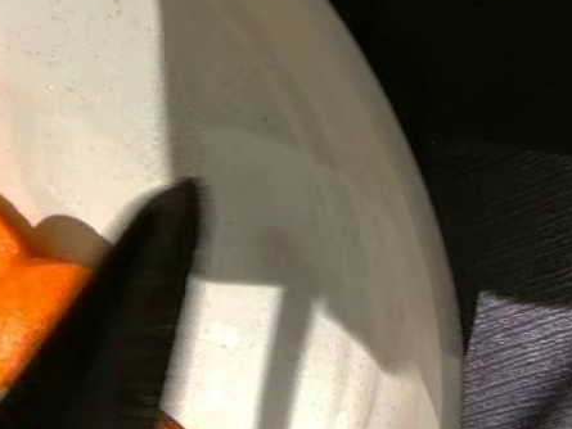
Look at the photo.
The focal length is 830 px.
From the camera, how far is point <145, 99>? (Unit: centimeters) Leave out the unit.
13.5

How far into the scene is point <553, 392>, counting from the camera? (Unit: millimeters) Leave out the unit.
147

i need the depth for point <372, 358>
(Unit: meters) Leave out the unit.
0.140

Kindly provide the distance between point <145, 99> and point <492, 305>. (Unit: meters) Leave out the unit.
0.068

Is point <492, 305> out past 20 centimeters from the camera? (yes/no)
No.

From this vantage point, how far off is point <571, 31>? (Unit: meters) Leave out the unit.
0.118

